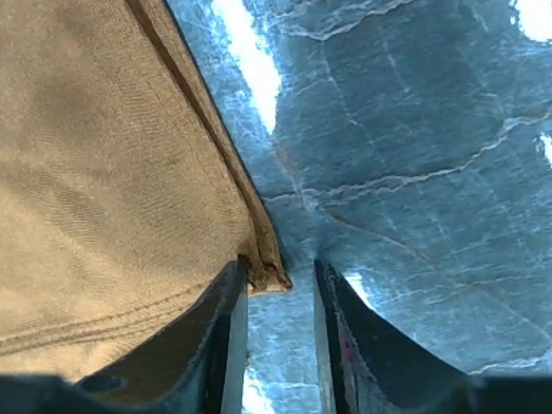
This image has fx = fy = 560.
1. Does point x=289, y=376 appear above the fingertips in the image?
No.
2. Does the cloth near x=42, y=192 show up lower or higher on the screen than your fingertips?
Higher.
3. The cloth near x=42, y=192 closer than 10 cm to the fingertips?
Yes.
